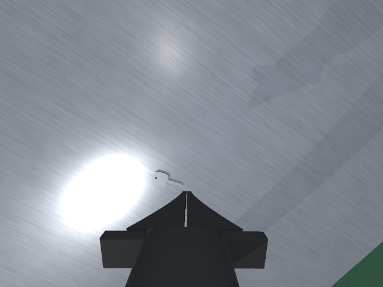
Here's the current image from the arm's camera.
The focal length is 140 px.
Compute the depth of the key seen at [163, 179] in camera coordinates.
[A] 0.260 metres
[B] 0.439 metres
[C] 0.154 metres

A

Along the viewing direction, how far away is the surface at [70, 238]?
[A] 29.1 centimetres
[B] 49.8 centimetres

A

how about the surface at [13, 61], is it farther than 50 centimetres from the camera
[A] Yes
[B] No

B

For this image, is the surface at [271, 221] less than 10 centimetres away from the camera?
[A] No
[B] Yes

A

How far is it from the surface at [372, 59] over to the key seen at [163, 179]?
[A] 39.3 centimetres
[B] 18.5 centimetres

A

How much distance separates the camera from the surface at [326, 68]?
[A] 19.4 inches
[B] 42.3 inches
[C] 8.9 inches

C

